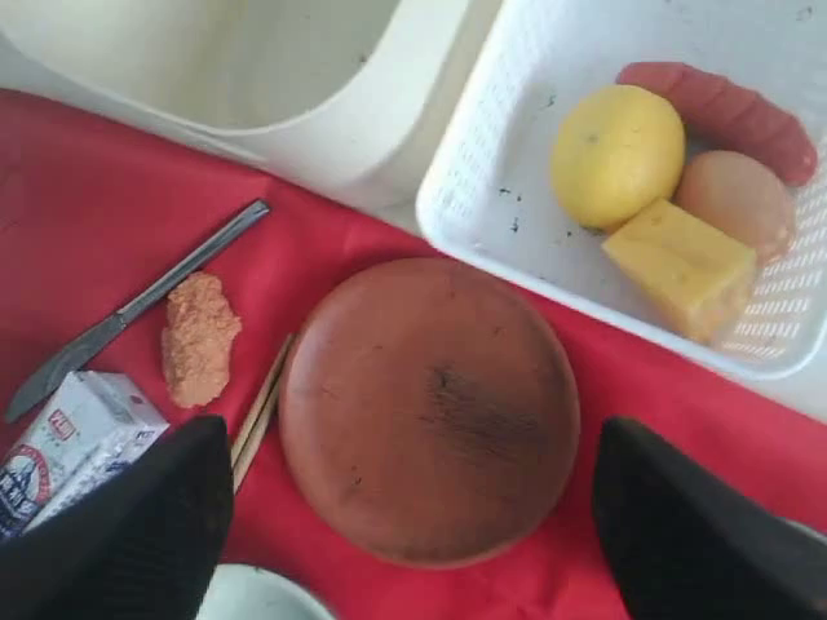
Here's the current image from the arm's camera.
Input: Determine the left-right offset of the round brown plate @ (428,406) from the fingertips. Measure in cm. A rough figure will do.
Output: 1 cm to the right.
Input: Report the distance the round brown plate lies ahead of the fingertips along the gripper's heading. Measure in cm. A rough figure will do.
Output: Roughly 18 cm.
